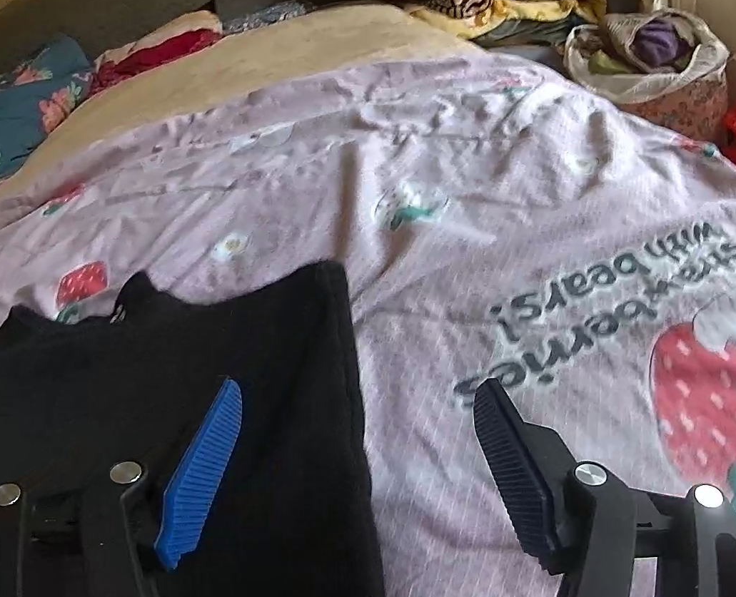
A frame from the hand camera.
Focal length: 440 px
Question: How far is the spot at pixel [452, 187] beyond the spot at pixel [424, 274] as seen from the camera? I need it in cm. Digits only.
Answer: 7.3

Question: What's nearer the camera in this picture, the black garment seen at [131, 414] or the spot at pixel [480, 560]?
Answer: spot at pixel [480, 560]

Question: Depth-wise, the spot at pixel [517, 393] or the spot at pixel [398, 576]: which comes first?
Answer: spot at pixel [398, 576]

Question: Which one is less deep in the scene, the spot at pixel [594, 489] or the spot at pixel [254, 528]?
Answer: spot at pixel [594, 489]

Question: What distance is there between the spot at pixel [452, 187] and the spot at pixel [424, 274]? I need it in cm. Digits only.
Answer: 10.7

